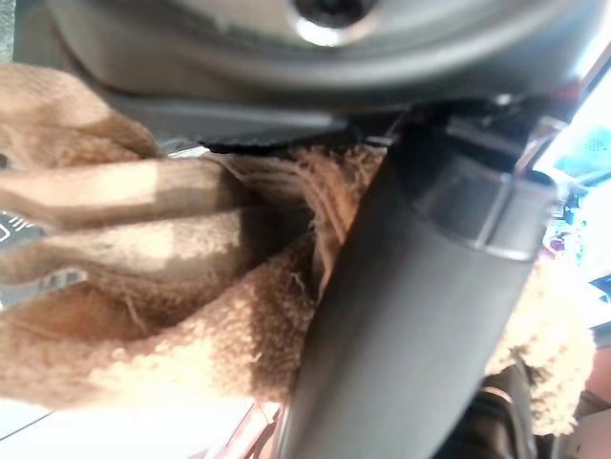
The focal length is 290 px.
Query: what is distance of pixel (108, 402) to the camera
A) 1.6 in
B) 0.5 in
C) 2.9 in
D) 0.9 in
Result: C) 2.9 in
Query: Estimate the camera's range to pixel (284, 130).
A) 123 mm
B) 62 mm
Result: B) 62 mm
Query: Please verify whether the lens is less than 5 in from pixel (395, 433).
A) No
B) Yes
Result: B) Yes
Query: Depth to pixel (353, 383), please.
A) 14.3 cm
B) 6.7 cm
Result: B) 6.7 cm
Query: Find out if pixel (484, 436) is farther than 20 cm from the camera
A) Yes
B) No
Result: B) No
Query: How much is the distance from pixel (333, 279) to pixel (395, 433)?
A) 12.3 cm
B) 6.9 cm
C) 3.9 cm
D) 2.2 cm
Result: C) 3.9 cm
